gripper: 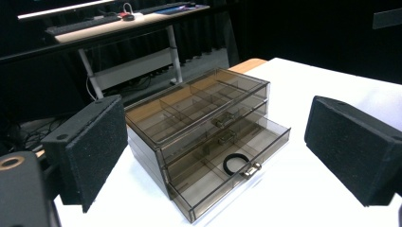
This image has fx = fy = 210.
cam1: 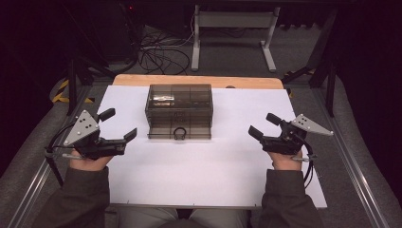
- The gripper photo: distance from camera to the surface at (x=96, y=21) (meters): 1.35
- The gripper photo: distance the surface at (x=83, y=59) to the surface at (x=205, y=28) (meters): 1.61
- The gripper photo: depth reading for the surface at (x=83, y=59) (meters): 1.45
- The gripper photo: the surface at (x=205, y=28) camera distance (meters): 2.60
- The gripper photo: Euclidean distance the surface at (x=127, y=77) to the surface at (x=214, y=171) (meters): 1.63
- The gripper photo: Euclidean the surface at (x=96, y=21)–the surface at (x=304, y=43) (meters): 1.27
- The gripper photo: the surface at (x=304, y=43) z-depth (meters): 0.95
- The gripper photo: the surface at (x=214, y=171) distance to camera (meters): 0.34
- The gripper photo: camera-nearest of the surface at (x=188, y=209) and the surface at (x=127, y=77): surface at (x=188, y=209)
